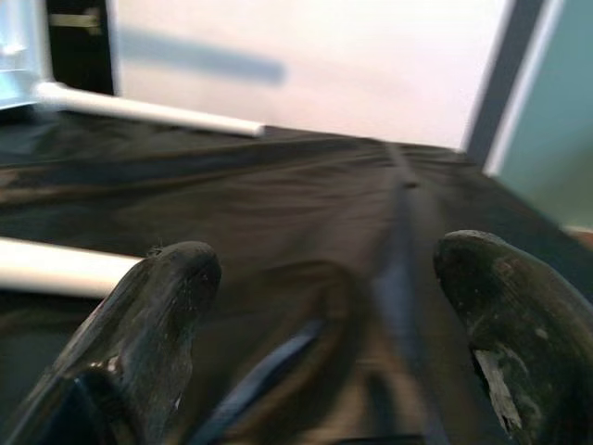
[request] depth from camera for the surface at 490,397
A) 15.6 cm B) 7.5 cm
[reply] B
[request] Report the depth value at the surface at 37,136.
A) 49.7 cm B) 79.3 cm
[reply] A
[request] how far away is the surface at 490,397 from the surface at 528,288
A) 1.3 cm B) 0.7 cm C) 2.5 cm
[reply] C
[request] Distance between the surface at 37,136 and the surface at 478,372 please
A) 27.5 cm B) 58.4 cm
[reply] B
